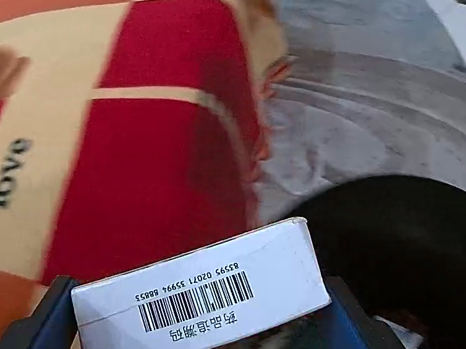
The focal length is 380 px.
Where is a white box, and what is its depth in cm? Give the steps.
Location: (199, 306)
Edge pixels: (181, 255), (211, 348)
Size in the image = √((211 - 181)² + (348 - 255)²) = 98 px
Real size ≈ 2.7 cm
Depth = focal length · real size / size in the image = 380 · 2.7 / 98 = 10.5 cm
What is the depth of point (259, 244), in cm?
10.3
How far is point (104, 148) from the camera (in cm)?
22.9
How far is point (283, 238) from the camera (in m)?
0.102
